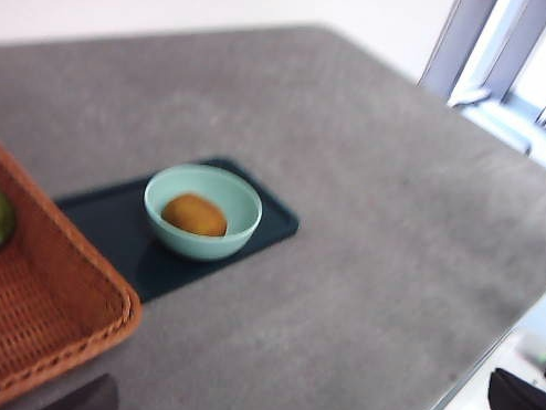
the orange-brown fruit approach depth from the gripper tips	40.5 centimeters
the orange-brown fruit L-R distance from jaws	left 11.7 centimeters
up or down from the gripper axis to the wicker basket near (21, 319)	down
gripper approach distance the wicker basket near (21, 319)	27.6 centimeters
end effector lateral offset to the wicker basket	left 24.0 centimeters
